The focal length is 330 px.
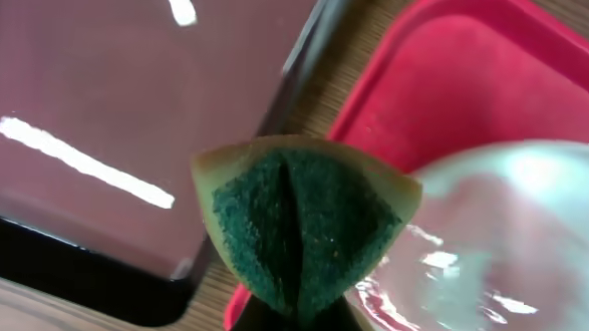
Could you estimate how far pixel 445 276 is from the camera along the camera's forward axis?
0.204 metres

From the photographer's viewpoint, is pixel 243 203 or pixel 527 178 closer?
pixel 243 203

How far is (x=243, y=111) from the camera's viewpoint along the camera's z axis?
200mm

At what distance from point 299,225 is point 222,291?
21.0cm

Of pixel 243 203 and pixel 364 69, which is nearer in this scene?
pixel 243 203

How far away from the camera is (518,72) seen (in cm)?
19.1

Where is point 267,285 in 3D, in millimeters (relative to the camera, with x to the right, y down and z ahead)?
(-6, 25, 68)

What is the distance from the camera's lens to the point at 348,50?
0.189 meters

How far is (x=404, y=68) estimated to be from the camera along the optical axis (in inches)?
7.51

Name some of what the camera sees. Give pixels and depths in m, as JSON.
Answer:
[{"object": "sponge", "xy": [304, 230], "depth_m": 0.070}]

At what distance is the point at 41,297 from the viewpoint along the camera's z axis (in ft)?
0.851

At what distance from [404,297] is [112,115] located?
21.8cm

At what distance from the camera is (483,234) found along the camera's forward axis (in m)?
0.192

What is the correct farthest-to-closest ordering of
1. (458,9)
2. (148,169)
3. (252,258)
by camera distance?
(148,169)
(458,9)
(252,258)

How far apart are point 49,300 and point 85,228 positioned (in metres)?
0.086

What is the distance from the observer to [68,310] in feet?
0.866

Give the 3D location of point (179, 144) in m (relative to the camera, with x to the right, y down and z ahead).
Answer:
(-0.073, -0.013, 0.208)

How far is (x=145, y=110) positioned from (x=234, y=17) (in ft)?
0.256
